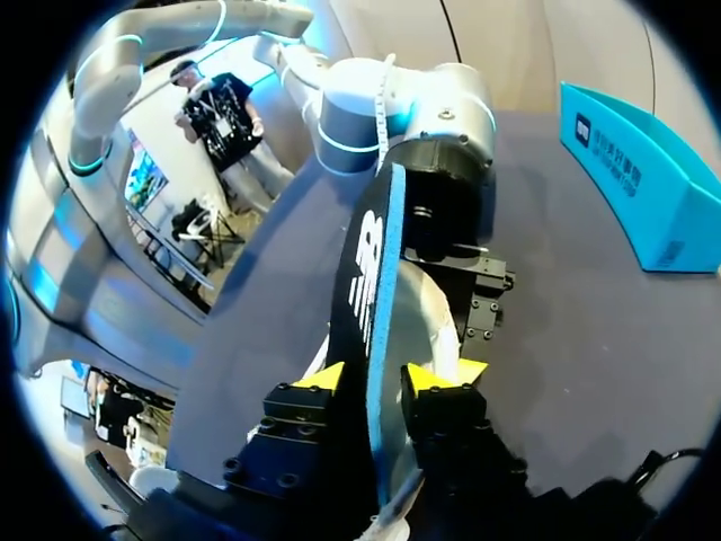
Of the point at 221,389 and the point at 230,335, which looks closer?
the point at 221,389

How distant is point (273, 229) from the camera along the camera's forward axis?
0.408 metres

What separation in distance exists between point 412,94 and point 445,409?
27.7cm

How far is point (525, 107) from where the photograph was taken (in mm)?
989

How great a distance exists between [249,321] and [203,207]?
7.244ft

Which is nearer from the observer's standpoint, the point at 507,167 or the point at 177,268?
the point at 507,167

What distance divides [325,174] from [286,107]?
1.708m

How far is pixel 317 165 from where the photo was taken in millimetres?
539

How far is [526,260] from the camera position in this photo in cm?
21.9

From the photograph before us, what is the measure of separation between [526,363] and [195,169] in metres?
3.170

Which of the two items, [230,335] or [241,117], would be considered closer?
[230,335]

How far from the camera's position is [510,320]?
0.625 feet

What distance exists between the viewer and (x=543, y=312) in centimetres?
18.2

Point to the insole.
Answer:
(377, 283)

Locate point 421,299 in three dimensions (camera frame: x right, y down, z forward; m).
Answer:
(0.024, 0.011, 0.123)

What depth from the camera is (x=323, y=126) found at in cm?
25.3

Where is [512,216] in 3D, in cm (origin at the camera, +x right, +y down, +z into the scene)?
(17.2, -7.7, 25.9)

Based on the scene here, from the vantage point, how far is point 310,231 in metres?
0.364
